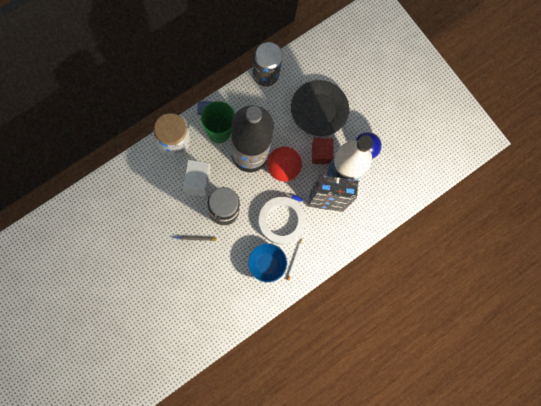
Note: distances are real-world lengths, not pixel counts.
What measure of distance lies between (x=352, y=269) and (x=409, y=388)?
1.459 feet

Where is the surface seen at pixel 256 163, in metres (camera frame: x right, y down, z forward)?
(-0.032, -0.090, 1.434)

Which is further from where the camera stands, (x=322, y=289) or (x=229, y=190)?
(x=322, y=289)

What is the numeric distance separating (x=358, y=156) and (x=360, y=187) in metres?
0.254

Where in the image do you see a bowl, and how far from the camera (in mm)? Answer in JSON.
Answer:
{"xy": [267, 262], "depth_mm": 1470}

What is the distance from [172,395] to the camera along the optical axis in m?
2.077

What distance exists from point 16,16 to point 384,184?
0.904 meters

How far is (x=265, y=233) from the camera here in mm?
1462

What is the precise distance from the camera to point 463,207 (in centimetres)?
225.7

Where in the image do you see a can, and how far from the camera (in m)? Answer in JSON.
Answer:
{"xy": [267, 63], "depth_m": 1.436}

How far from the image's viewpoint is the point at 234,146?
53.63 inches

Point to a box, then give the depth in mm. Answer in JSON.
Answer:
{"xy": [333, 193], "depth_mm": 1337}

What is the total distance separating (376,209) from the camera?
1514 millimetres

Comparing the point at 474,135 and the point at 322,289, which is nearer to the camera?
the point at 474,135

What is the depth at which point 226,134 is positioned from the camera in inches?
56.48

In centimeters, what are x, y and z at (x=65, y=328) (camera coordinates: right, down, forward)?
(-46.5, 28.5, 141.8)

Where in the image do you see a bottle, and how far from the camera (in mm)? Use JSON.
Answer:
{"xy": [251, 138], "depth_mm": 1266}

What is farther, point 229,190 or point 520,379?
point 520,379

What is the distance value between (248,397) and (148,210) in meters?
0.906

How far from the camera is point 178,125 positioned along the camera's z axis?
1.418 m

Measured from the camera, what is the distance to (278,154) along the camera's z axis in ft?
4.756
